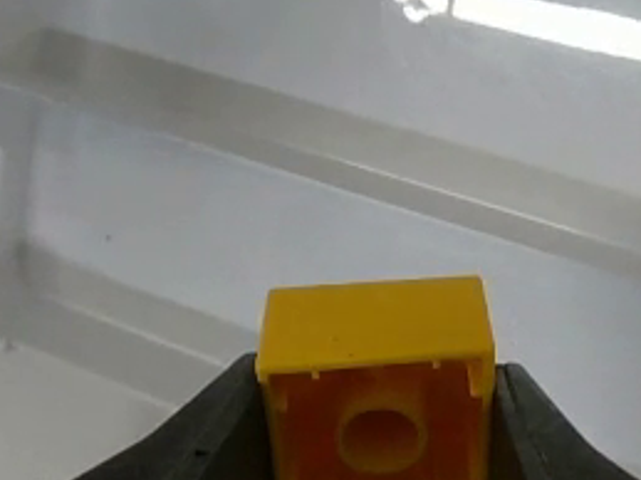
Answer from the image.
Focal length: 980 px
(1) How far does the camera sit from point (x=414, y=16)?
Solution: 28.2 centimetres.
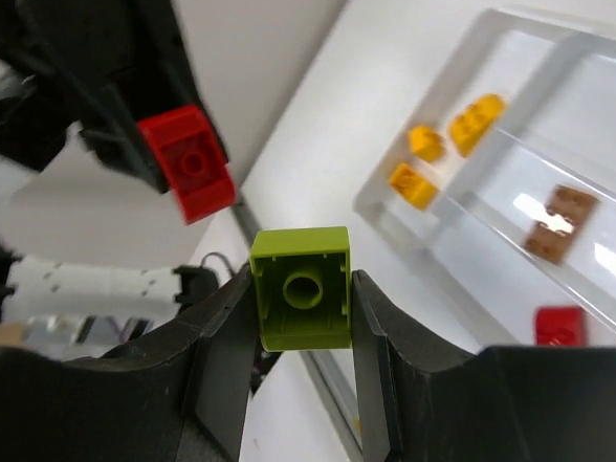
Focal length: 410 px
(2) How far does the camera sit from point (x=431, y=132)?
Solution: 46.5 centimetres.
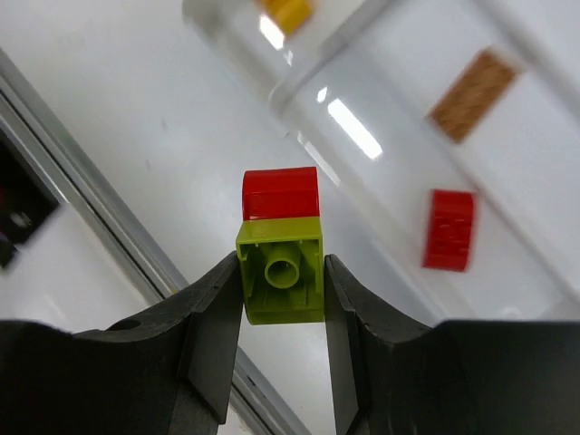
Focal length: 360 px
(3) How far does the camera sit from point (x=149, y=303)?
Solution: 33.0 centimetres.
